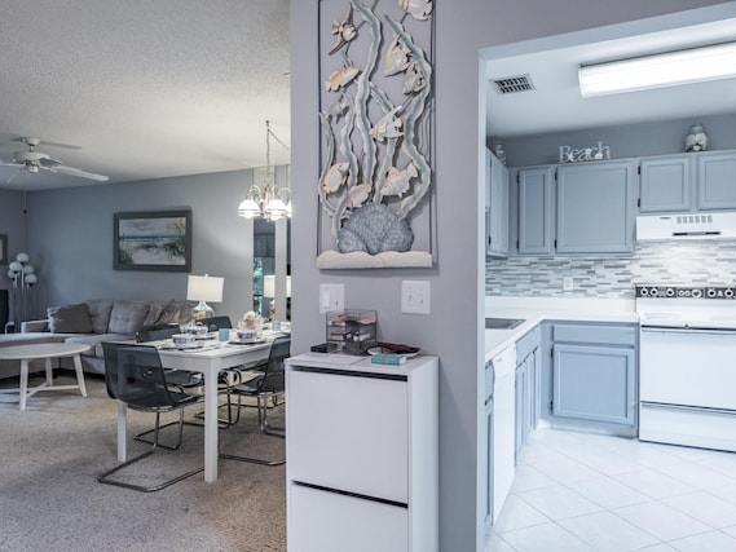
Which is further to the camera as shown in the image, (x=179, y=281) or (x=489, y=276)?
(x=179, y=281)

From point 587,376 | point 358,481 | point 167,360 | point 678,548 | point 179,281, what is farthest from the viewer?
point 179,281

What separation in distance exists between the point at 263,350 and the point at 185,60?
6.09 ft

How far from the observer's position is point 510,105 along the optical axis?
362 cm

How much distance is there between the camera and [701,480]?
2.96 m

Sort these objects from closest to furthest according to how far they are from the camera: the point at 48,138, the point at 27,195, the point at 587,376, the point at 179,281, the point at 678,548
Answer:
the point at 678,548
the point at 587,376
the point at 48,138
the point at 179,281
the point at 27,195

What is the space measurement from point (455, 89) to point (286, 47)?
1291mm

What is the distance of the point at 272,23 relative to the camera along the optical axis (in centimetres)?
238

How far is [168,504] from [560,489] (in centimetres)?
214

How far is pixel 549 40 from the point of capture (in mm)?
1631

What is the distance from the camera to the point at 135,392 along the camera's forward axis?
3.06 metres

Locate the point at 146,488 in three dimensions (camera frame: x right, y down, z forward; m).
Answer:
(-1.24, 1.19, 2.81)

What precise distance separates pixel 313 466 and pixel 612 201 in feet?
11.1

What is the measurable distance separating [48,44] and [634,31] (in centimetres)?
272

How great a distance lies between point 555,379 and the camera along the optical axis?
3856 mm

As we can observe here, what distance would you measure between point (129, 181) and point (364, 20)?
5.70 m

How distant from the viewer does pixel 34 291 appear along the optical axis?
753 centimetres

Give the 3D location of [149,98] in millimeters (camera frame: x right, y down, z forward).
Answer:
(-1490, -1207, 3418)

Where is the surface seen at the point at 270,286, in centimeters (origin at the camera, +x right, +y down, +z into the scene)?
(-91, 10, 468)

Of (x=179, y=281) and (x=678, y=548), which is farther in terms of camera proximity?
(x=179, y=281)

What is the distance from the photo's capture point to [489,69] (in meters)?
2.97

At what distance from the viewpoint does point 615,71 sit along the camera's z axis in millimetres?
2854
